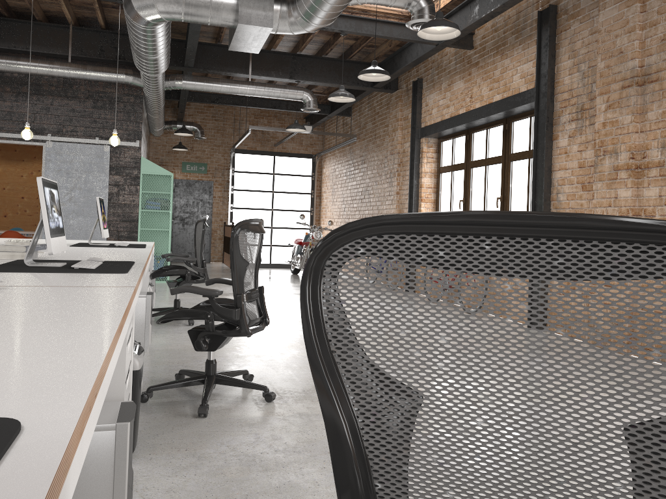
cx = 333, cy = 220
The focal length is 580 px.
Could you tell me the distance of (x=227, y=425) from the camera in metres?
2.99

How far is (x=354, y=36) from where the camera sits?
961 cm

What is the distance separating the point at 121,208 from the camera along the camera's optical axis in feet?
31.0

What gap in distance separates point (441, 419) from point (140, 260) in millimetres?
3561

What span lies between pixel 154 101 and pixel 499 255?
389 inches

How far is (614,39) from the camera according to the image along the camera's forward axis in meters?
5.40

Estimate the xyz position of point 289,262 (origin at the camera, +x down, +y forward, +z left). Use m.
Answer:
(0.94, 12.77, 0.96)

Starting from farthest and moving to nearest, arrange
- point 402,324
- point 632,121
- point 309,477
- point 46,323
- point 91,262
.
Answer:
point 632,121, point 91,262, point 309,477, point 46,323, point 402,324

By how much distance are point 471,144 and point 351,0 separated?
392 centimetres

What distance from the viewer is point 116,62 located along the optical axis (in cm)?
921

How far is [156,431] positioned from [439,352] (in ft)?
8.20

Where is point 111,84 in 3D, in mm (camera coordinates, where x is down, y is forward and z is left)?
(-2214, 9401, 3614)

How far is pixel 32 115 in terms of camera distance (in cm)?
907

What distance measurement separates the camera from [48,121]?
914cm

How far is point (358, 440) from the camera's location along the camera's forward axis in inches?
30.5

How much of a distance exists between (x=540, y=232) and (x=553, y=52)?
6216 millimetres

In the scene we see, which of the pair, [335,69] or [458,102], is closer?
[458,102]

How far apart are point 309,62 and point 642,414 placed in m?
8.07

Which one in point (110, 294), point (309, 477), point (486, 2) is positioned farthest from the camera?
point (486, 2)

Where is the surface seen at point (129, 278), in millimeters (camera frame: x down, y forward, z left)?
(278, 2754, 972)

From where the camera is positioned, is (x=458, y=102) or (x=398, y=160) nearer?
(x=458, y=102)

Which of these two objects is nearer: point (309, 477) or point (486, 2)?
point (309, 477)

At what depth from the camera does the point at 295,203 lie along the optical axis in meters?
15.4
